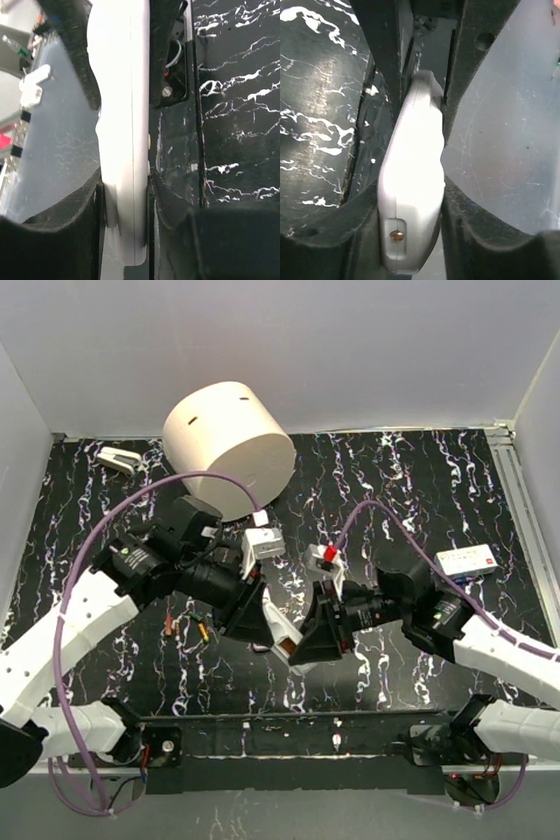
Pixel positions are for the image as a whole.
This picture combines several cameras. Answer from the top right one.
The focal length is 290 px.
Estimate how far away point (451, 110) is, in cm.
15.5
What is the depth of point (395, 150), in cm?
11.7
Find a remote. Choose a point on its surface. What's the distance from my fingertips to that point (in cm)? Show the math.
Where the fingertips would meet: at (414, 177), depth ≈ 14.9 cm
Remote: at (412, 180), depth ≈ 10.6 cm
Forward = object depth - fingertip depth = 10.6 - 14.9 = -4.3 cm
Right of the fingertips ≈ 0.0 cm
Down from the fingertips ≈ -0.4 cm
Straight-line distance = √(forward² + right² + down²) = √((-4.3)² + 0.0² + (-0.4)²) = 4.3 cm
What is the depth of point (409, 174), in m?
0.107
